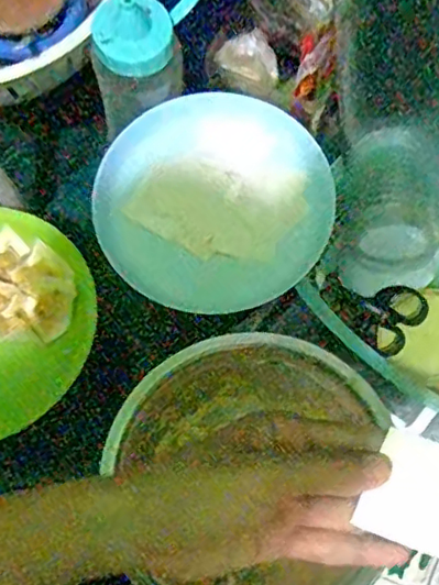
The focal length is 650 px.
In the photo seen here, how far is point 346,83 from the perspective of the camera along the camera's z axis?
523mm

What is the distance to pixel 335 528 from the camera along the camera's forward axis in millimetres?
283

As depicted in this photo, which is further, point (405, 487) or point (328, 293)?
point (328, 293)

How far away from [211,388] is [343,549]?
0.654 feet

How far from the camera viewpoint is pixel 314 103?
0.531 metres

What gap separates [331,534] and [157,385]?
0.216 m

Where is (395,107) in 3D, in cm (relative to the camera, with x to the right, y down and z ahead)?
(14.4, -14.8, 53.5)

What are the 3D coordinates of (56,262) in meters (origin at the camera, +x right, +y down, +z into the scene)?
(-0.132, -0.022, 0.547)

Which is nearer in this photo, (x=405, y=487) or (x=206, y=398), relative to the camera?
(x=405, y=487)

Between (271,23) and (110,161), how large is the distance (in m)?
0.168

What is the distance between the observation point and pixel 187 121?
1.729ft

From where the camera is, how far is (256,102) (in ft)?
1.730

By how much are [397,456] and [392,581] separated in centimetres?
26.9

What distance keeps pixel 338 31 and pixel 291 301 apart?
207mm

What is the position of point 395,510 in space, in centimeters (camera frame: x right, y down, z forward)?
(8.1, 10.0, 28.1)

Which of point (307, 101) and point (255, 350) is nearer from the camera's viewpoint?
point (255, 350)

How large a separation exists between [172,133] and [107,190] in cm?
6.8

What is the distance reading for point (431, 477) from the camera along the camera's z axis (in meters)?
0.286

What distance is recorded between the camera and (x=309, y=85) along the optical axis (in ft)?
1.732

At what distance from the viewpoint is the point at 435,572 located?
1.617 feet

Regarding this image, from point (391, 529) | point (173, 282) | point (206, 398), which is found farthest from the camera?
point (173, 282)

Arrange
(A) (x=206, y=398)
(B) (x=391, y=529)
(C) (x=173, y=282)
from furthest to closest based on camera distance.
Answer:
(C) (x=173, y=282) → (A) (x=206, y=398) → (B) (x=391, y=529)

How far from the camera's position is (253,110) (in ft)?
1.736
